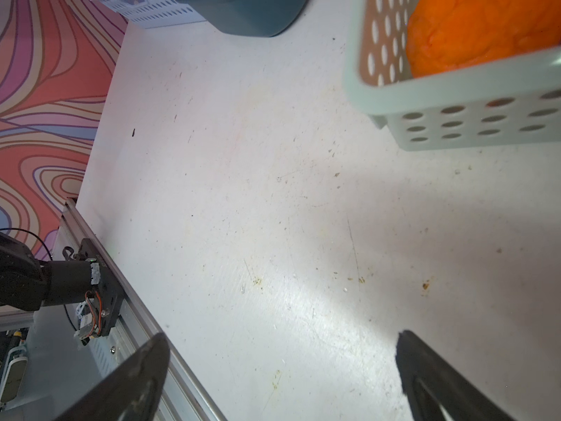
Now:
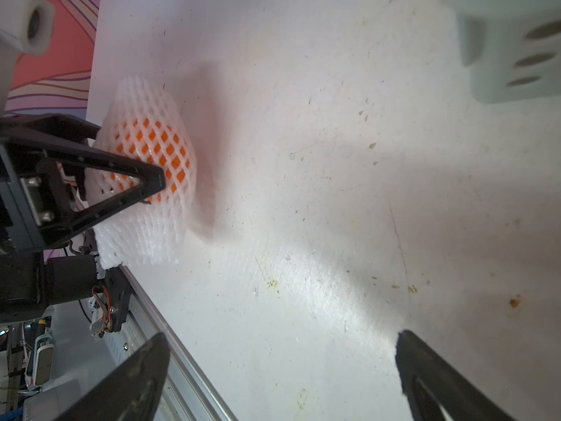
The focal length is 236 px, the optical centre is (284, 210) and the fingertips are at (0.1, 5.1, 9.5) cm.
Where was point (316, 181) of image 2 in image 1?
[296, 199]
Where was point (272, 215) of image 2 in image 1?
[260, 225]
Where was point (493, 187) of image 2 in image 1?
[412, 206]
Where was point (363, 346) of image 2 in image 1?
[326, 328]
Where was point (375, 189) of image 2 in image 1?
[338, 206]
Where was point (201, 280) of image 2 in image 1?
[194, 282]
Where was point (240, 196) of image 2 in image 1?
[235, 210]
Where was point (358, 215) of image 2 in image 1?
[326, 225]
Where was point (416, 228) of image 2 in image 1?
[365, 234]
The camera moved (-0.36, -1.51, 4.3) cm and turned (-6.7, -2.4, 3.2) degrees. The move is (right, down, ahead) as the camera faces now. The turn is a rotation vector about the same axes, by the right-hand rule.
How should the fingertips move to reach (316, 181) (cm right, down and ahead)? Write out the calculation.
Match in image 1: (296, 199)
Lens distortion: small
Without the rotation = (296, 199) rotated by (6.7, 2.4, -3.2) degrees = (305, 170)
Disparity in x = 305 - 316 = -11 px
Pixels from centre = 305 - 284 = 21 px
Depth = (focal length * move right - pixels from centre * move ahead) / disparity = (236 * (-0.36) - 21 * 4.3) / (-11) = (-84.96 - 90.3) / (-11) = -175.26 / (-11) = 15.9 cm
Right of the camera ≈ 2.1 cm
Down from the camera ≈ -1.8 cm
From the fingertips = (right, down, depth) - fingertips = (2.1, -1.8, 15.9) - (0.1, 5.1, 9.5) = (2.0, -6.9, 6.4) cm
Between the fingers? no
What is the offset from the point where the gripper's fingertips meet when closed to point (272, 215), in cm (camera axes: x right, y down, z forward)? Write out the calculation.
Match in image 1: (260, 225)
Lens distortion: small
Without the rotation = (260, 225) rotated by (6.7, 2.4, -3.2) degrees = (270, 198)
Disparity in y = 198 - 215 = -17 px
Pixels from centre = 198 - 210 = -12 px
Depth = (focal length * move down - pixels from centre * move ahead) / disparity = (236 * (-1.51) - (-12) * 4.3) / (-17) = (-356.36 - (-51.6)) / (-17) = -304.76 / (-17) = 17.9 cm
Right of the camera = (x - centre x) * depth / focal length = (272 - 284) * 17.9 / 236 = -0.9 cm
Down from the camera = (y - centre y) * depth / focal length = (215 - 210) * 17.9 / 236 = 0.4 cm
From the fingertips = (right, down, depth) - fingertips = (-0.9, 0.4, 17.9) - (0.1, 5.1, 9.5) = (-1.0, -4.7, 8.4) cm
Between the fingers? no
